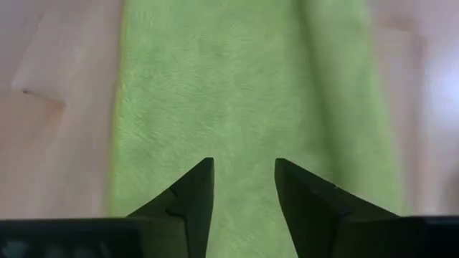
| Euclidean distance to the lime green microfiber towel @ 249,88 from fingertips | 0.088 m |
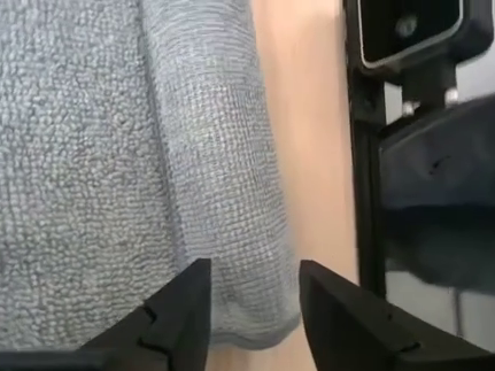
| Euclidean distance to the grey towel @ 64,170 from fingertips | 0.063 m |
